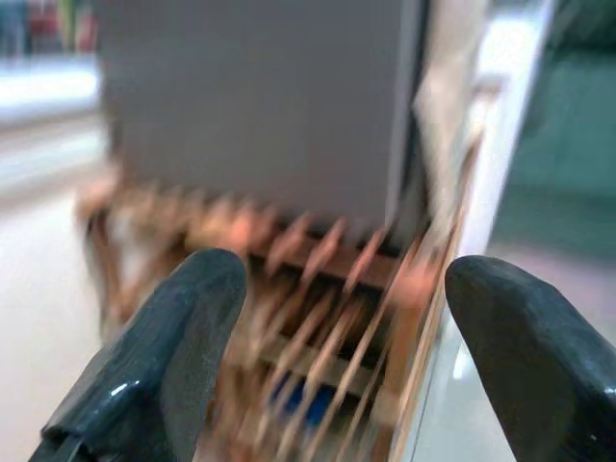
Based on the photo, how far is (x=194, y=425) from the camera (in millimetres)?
74

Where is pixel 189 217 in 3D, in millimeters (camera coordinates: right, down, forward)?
(-145, -19, 476)

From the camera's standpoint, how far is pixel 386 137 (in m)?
0.393

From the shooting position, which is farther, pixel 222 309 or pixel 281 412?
pixel 281 412

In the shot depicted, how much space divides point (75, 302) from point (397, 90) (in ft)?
1.882

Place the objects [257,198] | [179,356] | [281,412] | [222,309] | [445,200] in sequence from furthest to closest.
[281,412], [257,198], [445,200], [222,309], [179,356]

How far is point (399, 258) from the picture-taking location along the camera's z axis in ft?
1.364

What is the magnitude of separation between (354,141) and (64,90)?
0.399 metres

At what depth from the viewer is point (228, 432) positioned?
2.405ft

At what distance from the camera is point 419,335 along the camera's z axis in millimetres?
419

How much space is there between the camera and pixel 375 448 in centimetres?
54.1

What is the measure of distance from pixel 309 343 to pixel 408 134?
0.320 meters

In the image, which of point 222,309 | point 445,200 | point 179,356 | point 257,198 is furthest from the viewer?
point 257,198

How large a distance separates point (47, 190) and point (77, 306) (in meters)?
0.199

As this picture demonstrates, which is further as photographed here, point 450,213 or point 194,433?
point 450,213

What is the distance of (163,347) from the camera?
0.199 feet

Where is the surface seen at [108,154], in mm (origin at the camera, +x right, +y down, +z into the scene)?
(-308, -120, 603)

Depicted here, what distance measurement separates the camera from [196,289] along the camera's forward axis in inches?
2.91

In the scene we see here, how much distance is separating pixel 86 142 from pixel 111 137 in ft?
0.114

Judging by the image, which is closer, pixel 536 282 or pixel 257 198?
pixel 536 282

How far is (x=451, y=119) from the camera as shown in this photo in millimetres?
370

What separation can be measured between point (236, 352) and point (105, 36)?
45.6cm

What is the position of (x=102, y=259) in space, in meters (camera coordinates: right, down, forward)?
(-0.321, 0.041, 0.611)
